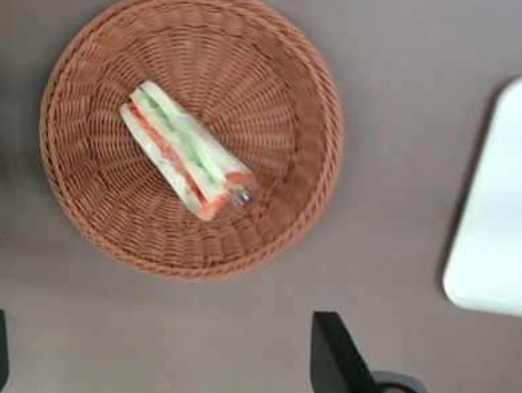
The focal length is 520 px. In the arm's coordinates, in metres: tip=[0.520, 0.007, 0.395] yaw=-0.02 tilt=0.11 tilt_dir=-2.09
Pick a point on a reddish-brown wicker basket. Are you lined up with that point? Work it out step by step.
Reddish-brown wicker basket: at (226, 57)
Where the gripper would land: (206, 108)
Offset right in the picture ≈ 0.021 m
Offset up in the picture ≈ 0.051 m
Picture right, in the arm's axes = (cos(yaw), sin(yaw)) = (cos(-0.02), sin(-0.02)) = (1.000, -0.020)
Picture up, in the arm's axes = (-sin(yaw), cos(yaw)) = (0.020, 1.000)
Move = offset right × picture right + offset up × picture up = 0.021 × (1.000, -0.020) + 0.051 × (0.020, 1.000) = (0.022, 0.051) m
Target = tip + move = (0.520, 0.007) + (0.022, 0.051) = (0.542, 0.058) m
Distance to move = √(0.022² + 0.051²) = 0.056 m
Lined up (within 0.02 m)? 0.056 ≥ 0.02, so no
